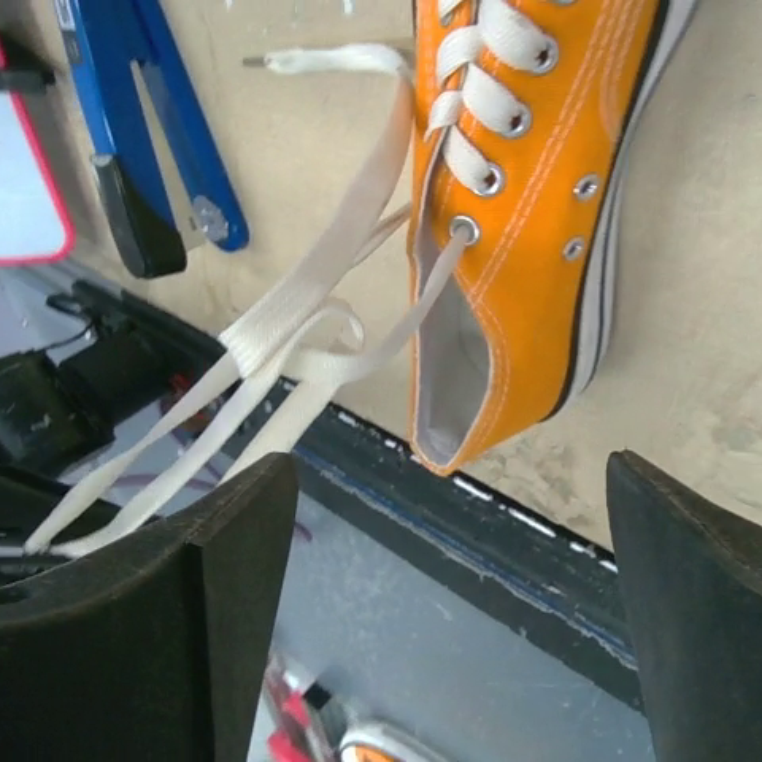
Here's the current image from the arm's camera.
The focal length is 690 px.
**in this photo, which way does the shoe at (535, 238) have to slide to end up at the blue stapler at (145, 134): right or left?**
left

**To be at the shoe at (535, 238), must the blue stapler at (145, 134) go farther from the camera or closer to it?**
closer

